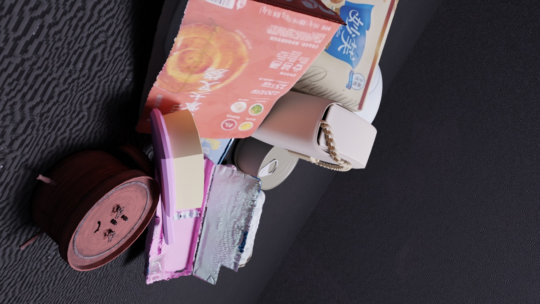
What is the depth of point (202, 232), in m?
0.575
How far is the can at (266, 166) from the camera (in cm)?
79.8
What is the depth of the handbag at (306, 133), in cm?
61.1
